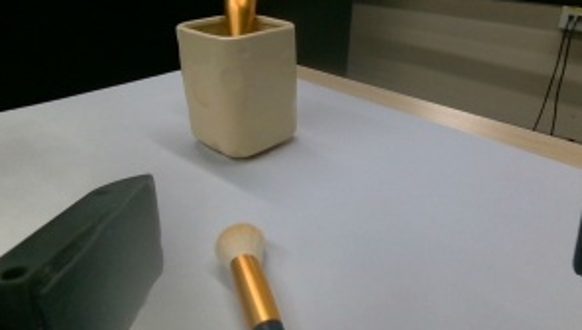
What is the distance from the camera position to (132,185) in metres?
0.083

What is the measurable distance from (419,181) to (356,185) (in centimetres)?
5.1

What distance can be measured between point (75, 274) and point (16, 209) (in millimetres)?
315

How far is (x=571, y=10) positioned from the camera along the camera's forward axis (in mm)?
1161

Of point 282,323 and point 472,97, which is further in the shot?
point 472,97

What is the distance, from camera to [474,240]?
273mm

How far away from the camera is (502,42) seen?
133.7 cm

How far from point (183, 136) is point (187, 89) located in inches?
2.41

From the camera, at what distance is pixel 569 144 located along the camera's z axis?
42.8cm

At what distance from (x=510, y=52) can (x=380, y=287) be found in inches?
53.26

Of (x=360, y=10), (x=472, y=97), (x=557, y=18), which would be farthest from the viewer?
(x=360, y=10)

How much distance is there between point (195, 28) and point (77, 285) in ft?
1.140

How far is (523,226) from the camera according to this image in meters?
0.282

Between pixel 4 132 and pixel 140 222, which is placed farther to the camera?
pixel 4 132

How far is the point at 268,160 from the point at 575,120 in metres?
1.298

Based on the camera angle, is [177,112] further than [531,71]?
No

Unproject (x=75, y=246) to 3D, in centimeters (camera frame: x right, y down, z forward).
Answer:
(-3.1, 1.2, 6.5)

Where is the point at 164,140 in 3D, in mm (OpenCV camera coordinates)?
(-121, -24, 423)

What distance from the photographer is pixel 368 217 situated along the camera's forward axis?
0.988 ft

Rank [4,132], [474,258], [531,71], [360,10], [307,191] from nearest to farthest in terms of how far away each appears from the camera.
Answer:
[474,258] → [307,191] → [4,132] → [531,71] → [360,10]

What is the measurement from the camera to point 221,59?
33.2 cm

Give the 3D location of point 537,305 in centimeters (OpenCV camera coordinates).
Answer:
(13.5, 7.7, 22.3)

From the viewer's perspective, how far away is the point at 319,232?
288mm
